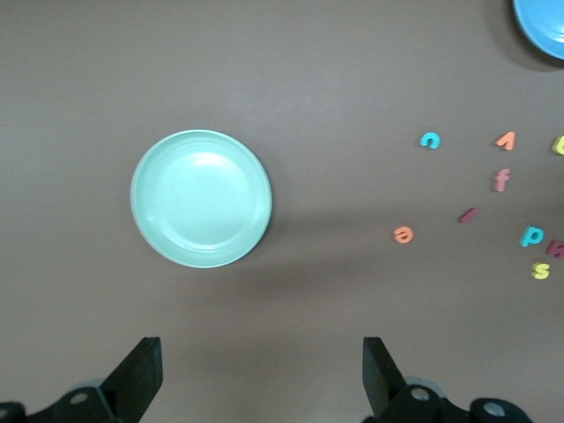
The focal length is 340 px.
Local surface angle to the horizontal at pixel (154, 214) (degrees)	29°
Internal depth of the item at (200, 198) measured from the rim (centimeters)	2 centimeters
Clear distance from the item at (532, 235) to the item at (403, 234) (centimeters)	16 centimeters
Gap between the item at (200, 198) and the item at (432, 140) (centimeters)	22 centimeters
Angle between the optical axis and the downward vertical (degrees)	9°
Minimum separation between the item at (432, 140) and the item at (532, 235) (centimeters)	19 centimeters
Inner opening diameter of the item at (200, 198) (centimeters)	19 centimeters
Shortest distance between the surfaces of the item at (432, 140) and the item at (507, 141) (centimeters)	8 centimeters
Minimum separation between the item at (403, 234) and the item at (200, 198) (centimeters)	19 centimeters
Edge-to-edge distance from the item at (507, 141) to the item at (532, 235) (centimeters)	12 centimeters
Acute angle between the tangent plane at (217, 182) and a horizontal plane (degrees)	0°
